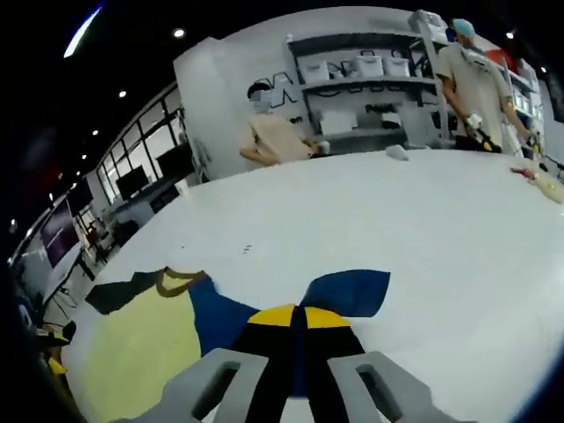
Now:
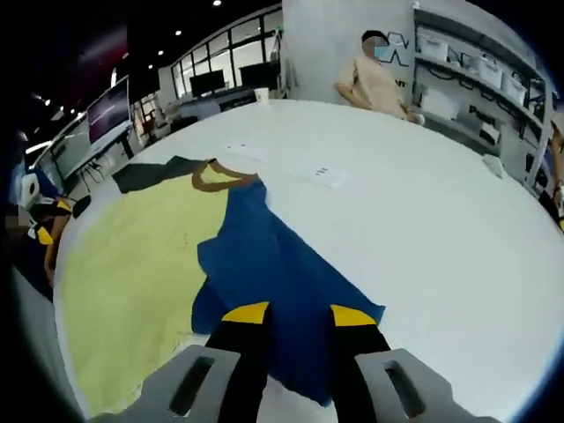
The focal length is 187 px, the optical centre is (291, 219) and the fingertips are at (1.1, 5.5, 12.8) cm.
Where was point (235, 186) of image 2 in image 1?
[191, 285]
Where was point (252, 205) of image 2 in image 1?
[208, 299]
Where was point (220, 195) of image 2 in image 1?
[183, 296]
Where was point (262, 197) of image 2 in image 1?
[213, 289]
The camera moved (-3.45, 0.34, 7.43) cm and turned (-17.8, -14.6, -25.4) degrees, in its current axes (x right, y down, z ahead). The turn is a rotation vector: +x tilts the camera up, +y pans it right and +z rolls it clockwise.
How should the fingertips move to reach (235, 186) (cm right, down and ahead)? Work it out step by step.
Match in image 1: (191, 285)
Lens distortion: too large to triangulate
Depth by eye ~ 29.4 cm
Right of the camera ~ -9.2 cm
Down from the camera ~ -5.5 cm
From the fingertips = (right, down, depth) - fingertips = (-9.2, -5.5, 29.4) - (1.1, 5.5, 12.8) = (-10.3, -11.0, 16.6) cm
Between the fingers? no
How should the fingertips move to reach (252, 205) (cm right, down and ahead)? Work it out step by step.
Match in image 1: (208, 299)
Lens distortion: too large to triangulate
Depth by eye ~ 25.1 cm
Right of the camera = (x - centre x) * depth / focal length = (252 - 291) * 25.1 / 187 = -5.2 cm
Down from the camera = (y - centre y) * depth / focal length = (205 - 219) * 25.1 / 187 = -1.9 cm
From the fingertips = (right, down, depth) - fingertips = (-5.2, -1.9, 25.1) - (1.1, 5.5, 12.8) = (-6.3, -7.4, 12.3) cm
Between the fingers? no
